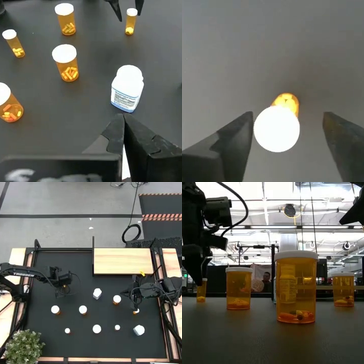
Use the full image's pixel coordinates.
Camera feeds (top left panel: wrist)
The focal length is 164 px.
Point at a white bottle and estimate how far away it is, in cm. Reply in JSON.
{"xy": [126, 88], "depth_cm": 26.1}
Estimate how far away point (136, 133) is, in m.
0.076
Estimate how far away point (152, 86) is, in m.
0.345
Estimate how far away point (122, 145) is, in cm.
6.5
